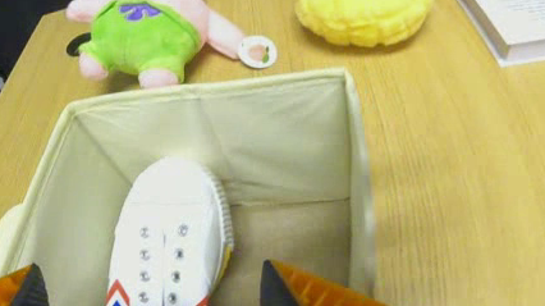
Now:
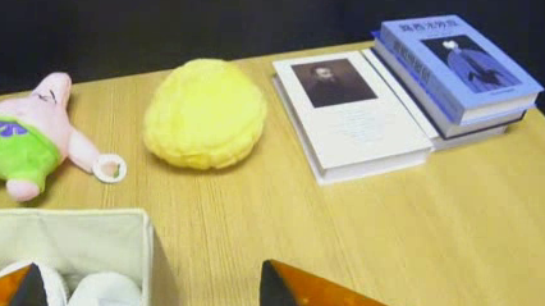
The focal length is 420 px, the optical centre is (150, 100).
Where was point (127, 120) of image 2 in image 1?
[268, 2]
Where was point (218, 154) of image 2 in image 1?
[389, 25]
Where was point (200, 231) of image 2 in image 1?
[374, 117]
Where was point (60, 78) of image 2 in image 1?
out of view
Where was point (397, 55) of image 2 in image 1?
out of view
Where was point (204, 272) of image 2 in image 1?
[385, 168]
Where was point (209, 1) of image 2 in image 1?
out of view
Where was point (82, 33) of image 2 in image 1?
out of view
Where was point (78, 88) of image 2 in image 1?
out of view
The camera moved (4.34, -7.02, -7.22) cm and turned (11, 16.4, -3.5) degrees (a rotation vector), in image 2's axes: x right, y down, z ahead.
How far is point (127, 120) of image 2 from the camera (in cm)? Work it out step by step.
In image 1: (268, 2)
Lens distortion: too large to triangulate
Depth by eye ~ 66.9 cm
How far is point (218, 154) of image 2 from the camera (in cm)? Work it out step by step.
In image 1: (389, 25)
Lens distortion: too large to triangulate
Depth by eye ~ 49.9 cm
